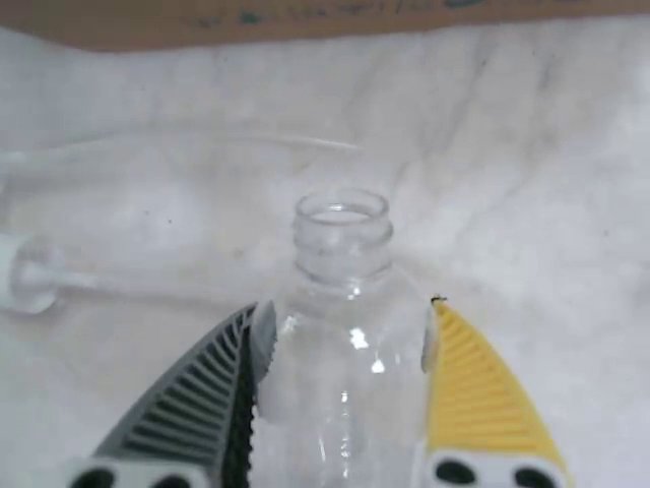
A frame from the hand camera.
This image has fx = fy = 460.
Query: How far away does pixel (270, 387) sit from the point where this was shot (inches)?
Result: 5.1 in
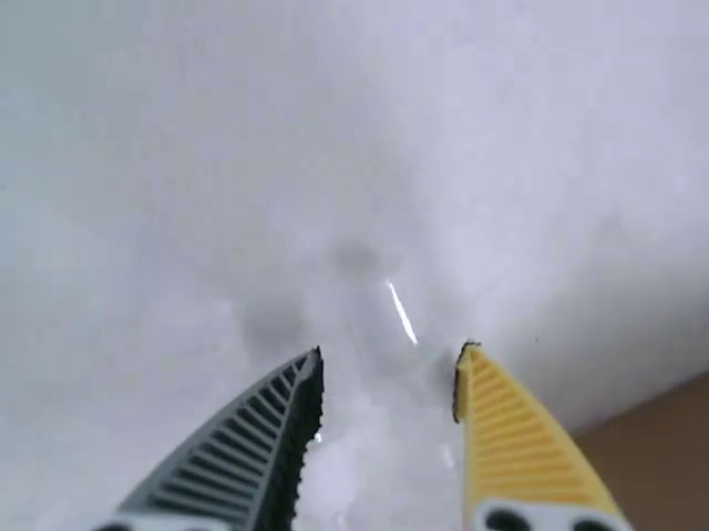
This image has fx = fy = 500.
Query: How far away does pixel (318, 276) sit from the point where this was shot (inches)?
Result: 5.2 in
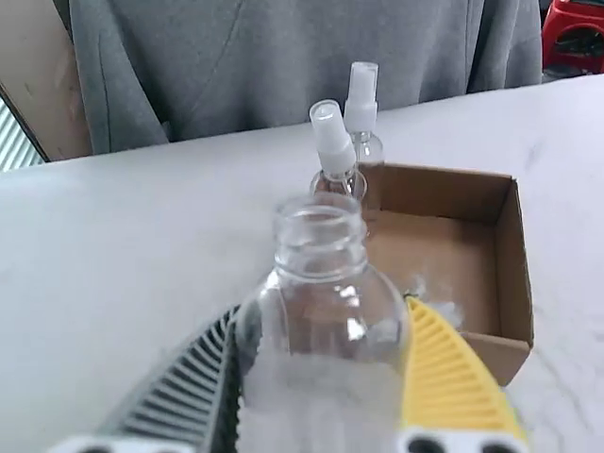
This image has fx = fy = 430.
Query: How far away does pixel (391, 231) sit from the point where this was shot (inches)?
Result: 15.6 in
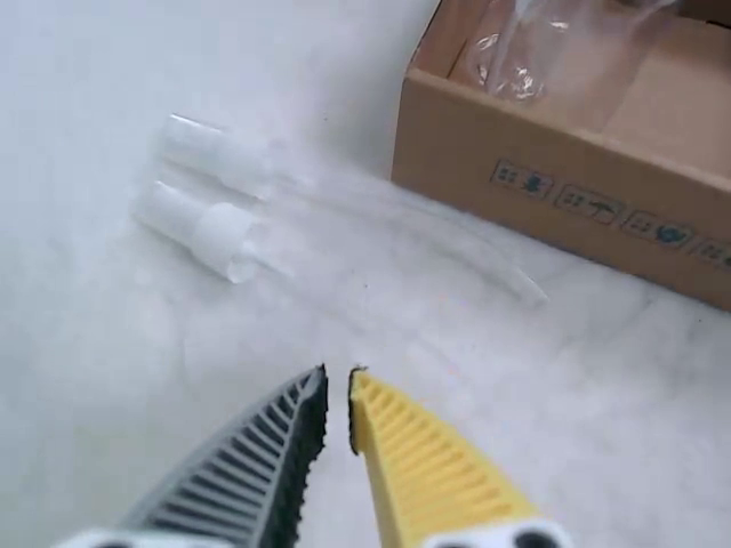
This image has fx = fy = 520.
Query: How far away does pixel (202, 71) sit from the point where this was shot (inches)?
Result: 9.4 in
